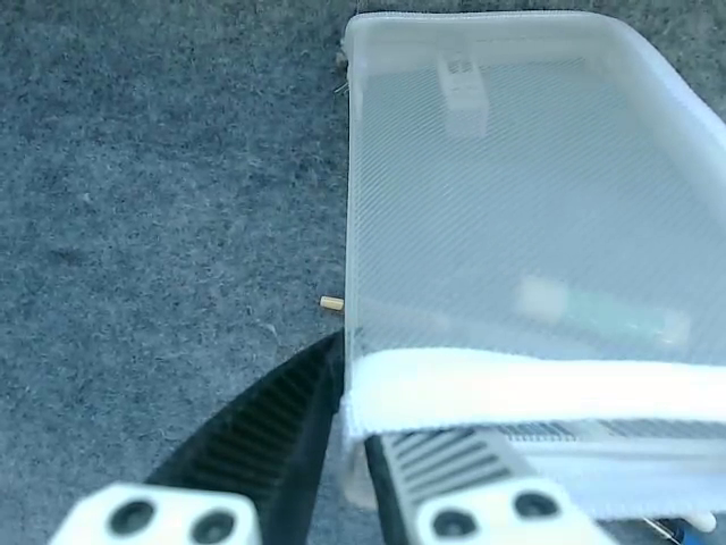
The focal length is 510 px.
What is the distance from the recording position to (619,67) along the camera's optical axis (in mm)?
244

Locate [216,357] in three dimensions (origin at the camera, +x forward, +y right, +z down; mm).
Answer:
(261, -76, 45)

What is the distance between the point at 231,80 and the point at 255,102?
0.016 m

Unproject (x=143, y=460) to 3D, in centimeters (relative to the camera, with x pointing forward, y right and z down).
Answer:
(26.6, -11.4, 9.9)

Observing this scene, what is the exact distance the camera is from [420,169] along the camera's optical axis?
0.758ft

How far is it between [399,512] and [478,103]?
0.206 metres

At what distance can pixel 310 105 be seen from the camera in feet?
0.821

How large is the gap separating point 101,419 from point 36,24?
0.652 ft

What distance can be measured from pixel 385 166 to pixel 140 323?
146 millimetres

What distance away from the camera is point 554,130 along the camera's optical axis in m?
0.241

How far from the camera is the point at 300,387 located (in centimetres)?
10.9

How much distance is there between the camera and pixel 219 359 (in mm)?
261

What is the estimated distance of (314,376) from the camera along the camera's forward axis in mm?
115

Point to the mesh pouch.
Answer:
[511,204]

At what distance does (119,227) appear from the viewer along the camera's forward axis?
0.836 feet
